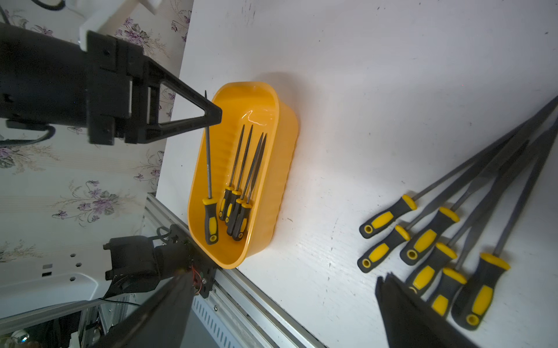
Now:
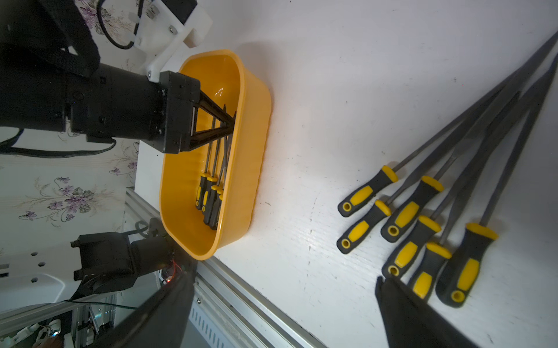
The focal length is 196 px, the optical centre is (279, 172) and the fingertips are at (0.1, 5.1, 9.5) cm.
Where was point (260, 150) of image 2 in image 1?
[285, 170]
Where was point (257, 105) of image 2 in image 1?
[287, 130]
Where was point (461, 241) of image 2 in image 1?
[475, 269]
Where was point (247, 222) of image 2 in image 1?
[269, 236]
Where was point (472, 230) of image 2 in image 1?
[486, 259]
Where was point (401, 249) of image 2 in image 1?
[419, 272]
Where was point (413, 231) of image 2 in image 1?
[430, 256]
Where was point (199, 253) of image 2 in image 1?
[225, 262]
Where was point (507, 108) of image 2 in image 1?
[517, 153]
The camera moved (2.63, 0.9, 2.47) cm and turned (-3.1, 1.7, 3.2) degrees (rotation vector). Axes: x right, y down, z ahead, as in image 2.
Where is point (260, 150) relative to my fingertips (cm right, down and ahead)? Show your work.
Match in image 1: (285, 170)
Lens distortion: small
Corrected for the turn = (285, 170) rotated by (3.1, -1.7, -3.2) degrees = (279, 159)
Parallax in x = 279 - 260 = 19 px
Pixels from centre = 279 - 279 = 0 px
Depth = (focal length × move right - pixels from centre × move ahead) / parallax = (196 × 2.63 - 0 × 2.47) / 19 = (515.48 - 0) / 19 = 515.48 / 19 = 27.1 cm
Right of the camera ≈ -2.7 cm
Down from the camera ≈ -2.8 cm
From the fingertips = (right, down, depth) - fingertips = (-2.7, -2.8, 27.1) - (0.1, 5.1, 9.5) = (-2.8, -7.9, 17.6) cm
If I closed now, would that point be between the fingertips? no
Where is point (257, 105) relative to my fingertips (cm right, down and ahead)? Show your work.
Match in image 1: (287, 130)
Lens distortion: small
Corrected for the turn = (287, 130) rotated by (3.1, -1.7, -3.2) degrees = (279, 119)
Parallax in x = 279 - 257 = 22 px
Pixels from centre = 279 - 279 = 0 px
Depth = (focal length × move right - pixels from centre × move ahead) / parallax = (196 × 2.63 - 0 × 2.47) / 22 = (515.48 - 0) / 22 = 515.48 / 22 = 23.4 cm
Right of the camera ≈ -2.7 cm
Down from the camera ≈ -7.6 cm
From the fingertips = (right, down, depth) - fingertips = (-2.7, -7.6, 23.4) - (0.1, 5.1, 9.5) = (-2.8, -12.7, 13.9) cm
If I closed now, would that point be between the fingertips? no
